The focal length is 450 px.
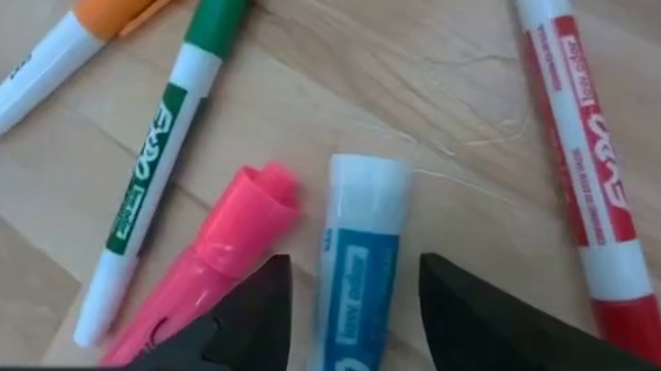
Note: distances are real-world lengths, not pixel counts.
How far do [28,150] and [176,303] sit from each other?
77 mm

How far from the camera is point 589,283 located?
98 mm

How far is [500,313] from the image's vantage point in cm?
7.5

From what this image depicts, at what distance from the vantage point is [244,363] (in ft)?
0.201

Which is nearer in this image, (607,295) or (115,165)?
(607,295)

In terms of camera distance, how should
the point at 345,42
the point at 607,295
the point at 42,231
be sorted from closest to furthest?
1. the point at 607,295
2. the point at 345,42
3. the point at 42,231

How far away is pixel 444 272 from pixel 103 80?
0.111 meters

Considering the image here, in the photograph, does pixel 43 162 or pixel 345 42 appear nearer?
pixel 345 42

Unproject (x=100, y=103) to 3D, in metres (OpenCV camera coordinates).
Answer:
(-0.070, -0.025, 0.133)

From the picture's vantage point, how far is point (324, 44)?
118 mm

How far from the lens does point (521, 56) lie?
10.7 centimetres

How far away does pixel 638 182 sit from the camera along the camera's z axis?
101mm

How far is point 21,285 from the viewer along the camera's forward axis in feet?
0.454

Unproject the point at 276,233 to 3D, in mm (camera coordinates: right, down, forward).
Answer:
(-13, 12, 110)

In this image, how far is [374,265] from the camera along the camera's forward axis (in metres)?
0.097

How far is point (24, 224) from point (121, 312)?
0.045 m

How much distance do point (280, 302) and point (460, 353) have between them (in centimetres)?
3.5
